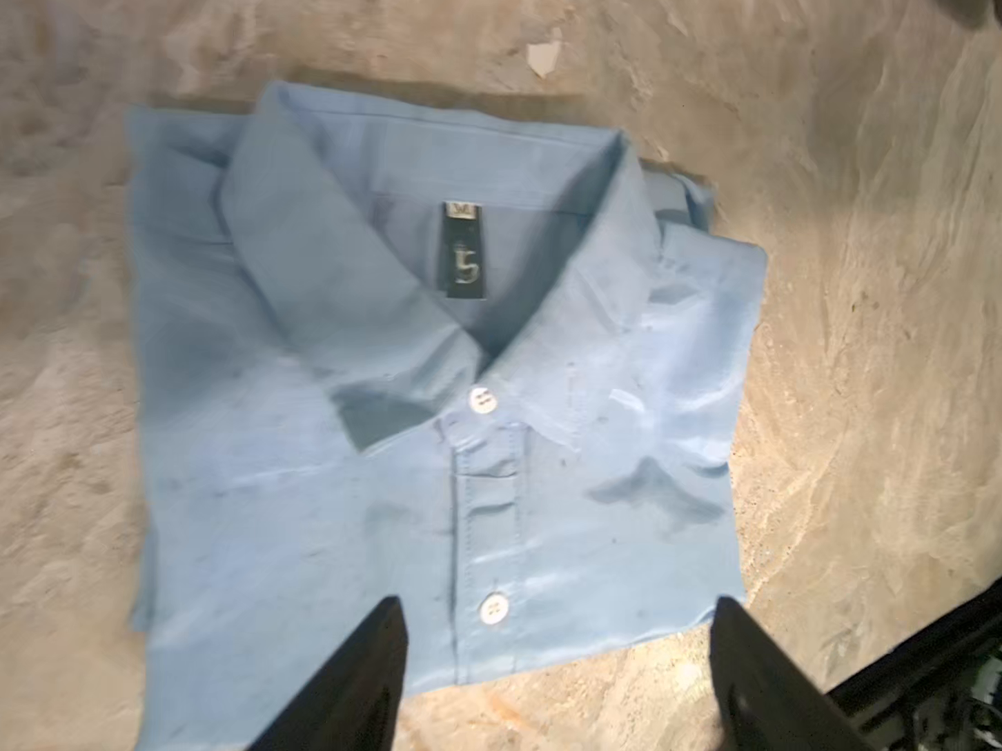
Going by the picture, should the blue cloth seen at (337,489) be shifted left or right to make it more off-centre? left
After applying np.flipud to the image, which would appear lower, the collar or the pale button seen at (493,610)? the collar
